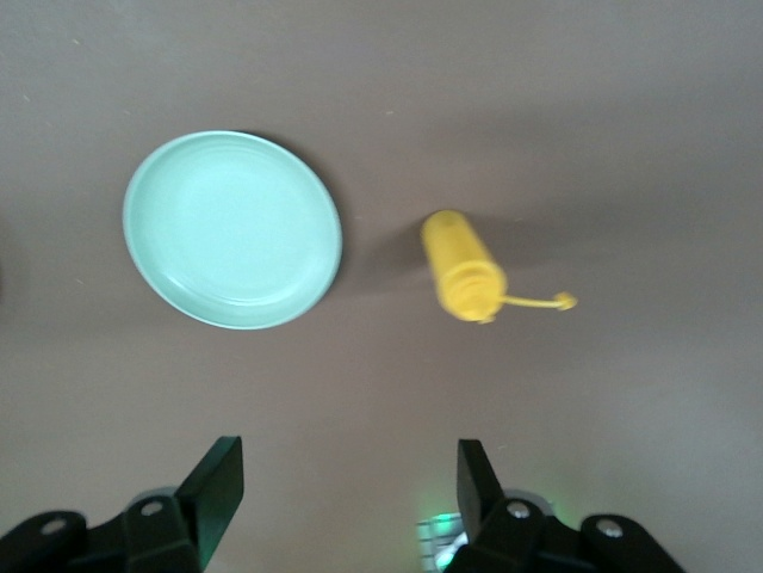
(1) To lose sight of the mint-green plate at (x=234, y=232) as quickly as possible by panning, which way should the camera go, left or right?
A) left
B) right
Solution: B) right
(2) If an object at the centre and the mint-green plate at (x=234, y=232) were listed from right to left, would the mint-green plate at (x=234, y=232) be listed after or before the centre object?
A) after
B) before
Solution: A) after
